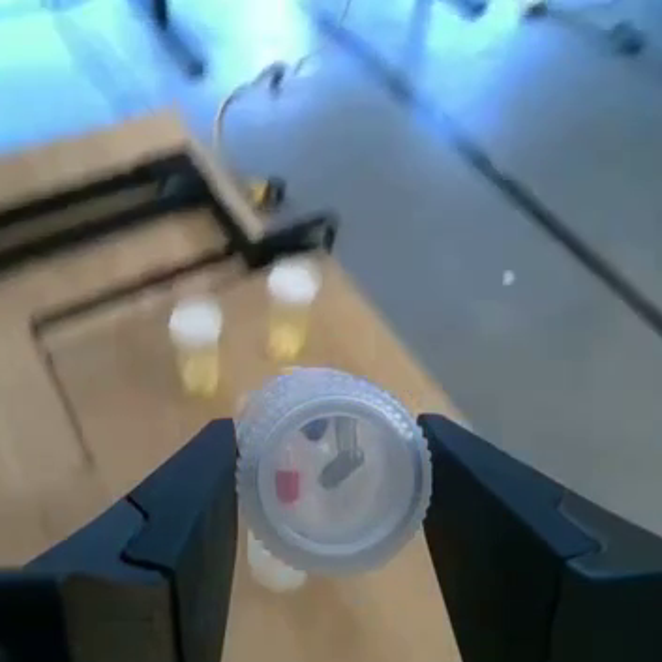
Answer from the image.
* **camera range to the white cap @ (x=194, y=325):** 12 inches
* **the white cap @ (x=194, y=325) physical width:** 1 inch
